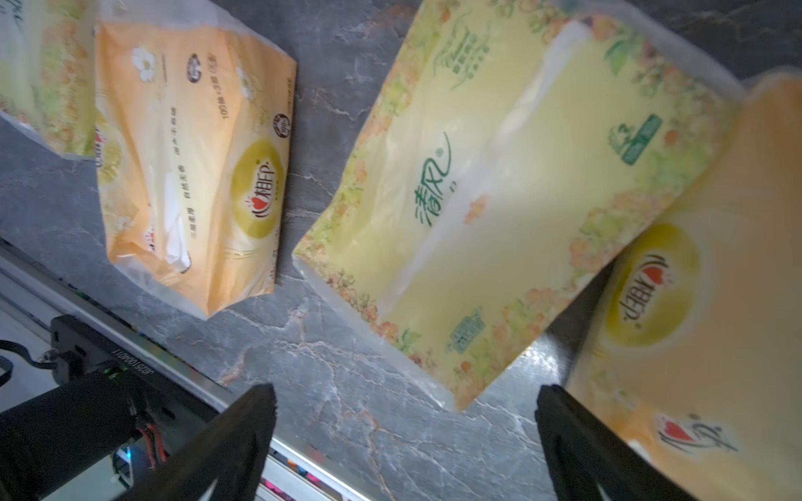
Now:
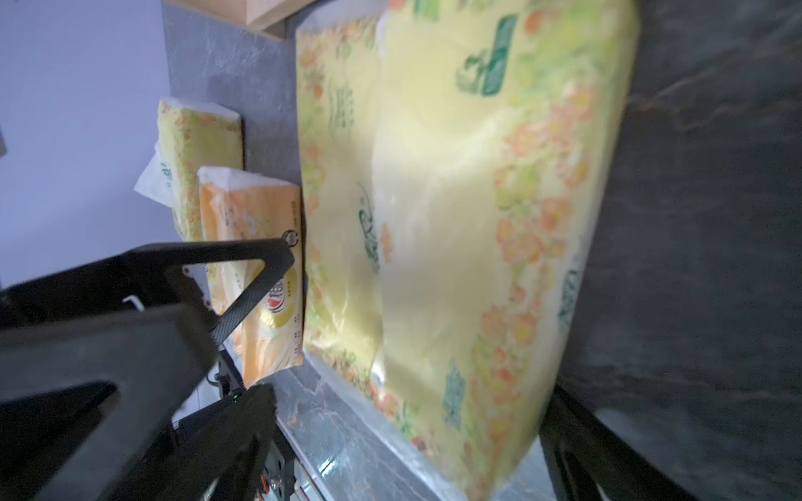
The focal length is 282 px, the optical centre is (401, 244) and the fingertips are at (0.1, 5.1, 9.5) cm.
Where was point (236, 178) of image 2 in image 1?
[225, 16]
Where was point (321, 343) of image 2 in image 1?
[316, 257]
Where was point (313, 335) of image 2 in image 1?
[312, 247]
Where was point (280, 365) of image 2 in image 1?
[253, 289]
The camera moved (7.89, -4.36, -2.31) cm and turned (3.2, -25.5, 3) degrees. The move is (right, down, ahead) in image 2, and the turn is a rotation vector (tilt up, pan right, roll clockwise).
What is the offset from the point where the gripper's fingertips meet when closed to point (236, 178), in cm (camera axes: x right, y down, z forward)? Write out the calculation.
Match in image 1: (225, 16)
Lens distortion: small
Without the rotation = (225, 16) rotated by (-3.2, 25.5, -3) degrees = (364, 77)
Shift in x = 364 - 236 = 128 px
Pixels from centre = 364 - 401 = -37 px
Depth = (focal length * move right - pixels from centre * move ahead) / shift = (282 * 7.89 - (-37) * (-2.31)) / 128 = (2224.98 - 85.47) / 128 = 2139.51 / 128 = 16.7 cm
Right of the camera ~ -9.9 cm
Down from the camera ~ -3.6 cm
From the fingertips = (right, down, depth) - fingertips = (-9.9, -3.6, 16.7) - (0.1, 5.1, 9.5) = (-10.0, -8.7, 7.2) cm
Between the fingers? no
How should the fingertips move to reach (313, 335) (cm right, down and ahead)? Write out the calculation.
Match in image 1: (312, 247)
Lens distortion: small
Without the rotation = (312, 247) rotated by (-3.2, 25.5, -3) degrees = (441, 264)
Shift in x = 441 - 313 = 128 px
Pixels from centre = 441 - 401 = 40 px
Depth = (focal length * move right - pixels from centre * move ahead) / shift = (282 * 7.89 - 40 * (-2.31)) / 128 = (2224.98 - (-92.4)) / 128 = 2317.38 / 128 = 18.1 cm
Right of the camera ~ -5.6 cm
Down from the camera ~ 5.5 cm
From the fingertips = (right, down, depth) - fingertips = (-5.6, 5.5, 18.1) - (0.1, 5.1, 9.5) = (-5.7, 0.4, 8.6) cm
Between the fingers? no
